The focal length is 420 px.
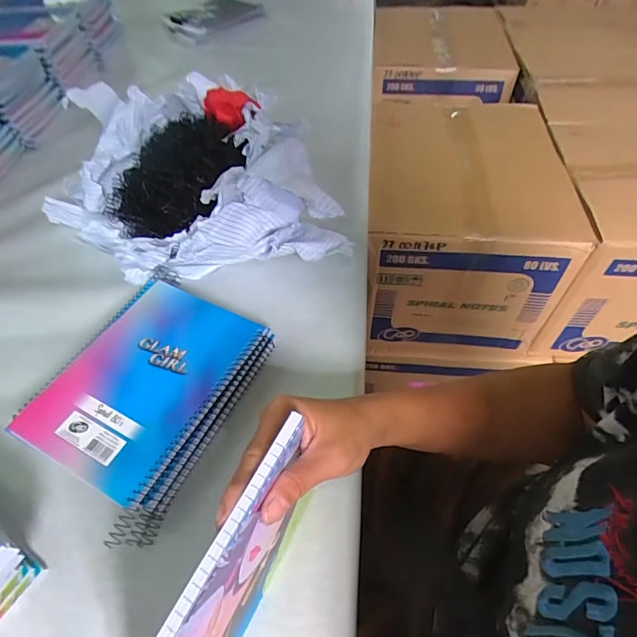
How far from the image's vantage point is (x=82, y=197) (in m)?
0.536

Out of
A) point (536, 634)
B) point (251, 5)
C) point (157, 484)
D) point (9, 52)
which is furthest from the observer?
point (251, 5)

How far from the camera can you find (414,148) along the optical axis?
0.880 m

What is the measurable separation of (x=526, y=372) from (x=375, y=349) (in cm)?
50.2

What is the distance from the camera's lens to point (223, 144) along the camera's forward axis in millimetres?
514

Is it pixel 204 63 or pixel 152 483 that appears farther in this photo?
pixel 204 63

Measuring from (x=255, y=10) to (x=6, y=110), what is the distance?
0.725 metres

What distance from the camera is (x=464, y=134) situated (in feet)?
2.862

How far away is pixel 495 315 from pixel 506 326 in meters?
0.042

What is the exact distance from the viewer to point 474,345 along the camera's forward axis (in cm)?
81.6

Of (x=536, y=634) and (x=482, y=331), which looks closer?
(x=536, y=634)

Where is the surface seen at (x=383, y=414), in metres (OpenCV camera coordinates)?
(0.048, 0.070, 0.309)

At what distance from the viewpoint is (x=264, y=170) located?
0.447 meters

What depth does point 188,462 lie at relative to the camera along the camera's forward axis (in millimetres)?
366

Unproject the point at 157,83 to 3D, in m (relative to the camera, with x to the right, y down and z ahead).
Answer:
(-0.401, -0.583, 1.049)

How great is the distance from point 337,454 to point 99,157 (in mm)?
505

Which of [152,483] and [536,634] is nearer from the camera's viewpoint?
[536,634]

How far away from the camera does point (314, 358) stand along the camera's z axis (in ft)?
1.457

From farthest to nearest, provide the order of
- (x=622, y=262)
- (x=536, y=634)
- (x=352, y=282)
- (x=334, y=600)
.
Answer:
(x=622, y=262) → (x=352, y=282) → (x=334, y=600) → (x=536, y=634)

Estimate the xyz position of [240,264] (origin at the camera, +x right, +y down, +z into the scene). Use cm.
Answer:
(-9.7, -6.7, 52.4)

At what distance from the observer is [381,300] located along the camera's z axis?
73.4 cm

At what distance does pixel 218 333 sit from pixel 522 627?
1.075ft

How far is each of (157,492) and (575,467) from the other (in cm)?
30.8
